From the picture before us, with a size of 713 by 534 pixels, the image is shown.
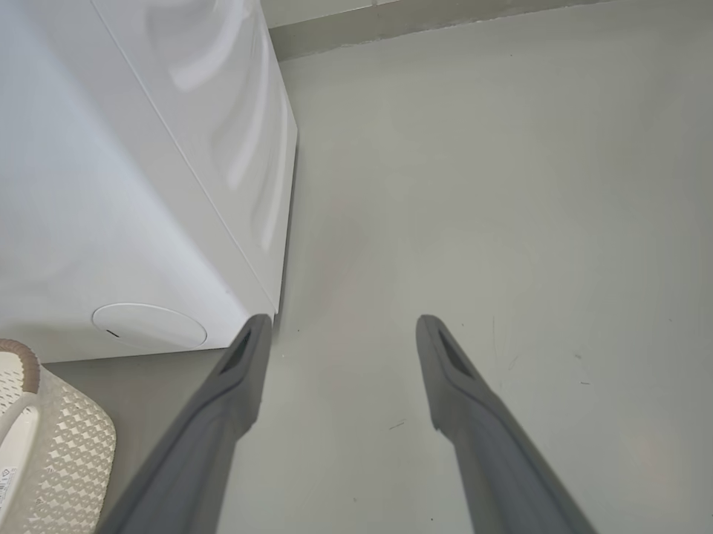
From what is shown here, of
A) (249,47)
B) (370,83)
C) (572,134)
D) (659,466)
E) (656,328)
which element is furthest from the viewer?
(370,83)

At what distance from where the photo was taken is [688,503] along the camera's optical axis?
266mm

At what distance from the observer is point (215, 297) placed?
0.302 m

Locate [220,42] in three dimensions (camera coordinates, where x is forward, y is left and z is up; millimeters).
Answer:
(317, 121, 203)

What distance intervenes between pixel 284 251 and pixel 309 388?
0.570 feet

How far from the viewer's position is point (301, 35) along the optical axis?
748 mm

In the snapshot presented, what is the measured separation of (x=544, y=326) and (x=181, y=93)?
0.371 meters

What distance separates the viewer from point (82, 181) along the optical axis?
0.195 metres

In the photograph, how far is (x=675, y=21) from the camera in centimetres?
63.0

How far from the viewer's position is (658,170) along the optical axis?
17.64 inches

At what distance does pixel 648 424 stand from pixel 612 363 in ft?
0.175

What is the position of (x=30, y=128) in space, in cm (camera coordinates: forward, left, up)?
(16.7, 16.3, 7.0)

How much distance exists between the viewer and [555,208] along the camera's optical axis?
1.447 feet

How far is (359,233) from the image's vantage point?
470 mm

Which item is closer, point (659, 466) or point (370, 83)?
point (659, 466)

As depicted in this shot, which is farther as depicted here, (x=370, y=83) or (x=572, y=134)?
(x=370, y=83)

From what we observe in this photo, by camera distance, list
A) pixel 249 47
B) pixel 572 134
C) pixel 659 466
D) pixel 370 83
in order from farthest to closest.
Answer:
pixel 370 83 > pixel 572 134 > pixel 249 47 > pixel 659 466

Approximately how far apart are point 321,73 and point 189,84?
0.542 meters

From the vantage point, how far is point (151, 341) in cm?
37.5

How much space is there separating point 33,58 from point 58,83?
1.3 cm

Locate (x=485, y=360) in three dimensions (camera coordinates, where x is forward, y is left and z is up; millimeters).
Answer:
(352, -122, -89)

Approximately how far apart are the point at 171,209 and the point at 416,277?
0.273 meters

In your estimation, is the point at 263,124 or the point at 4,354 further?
the point at 263,124
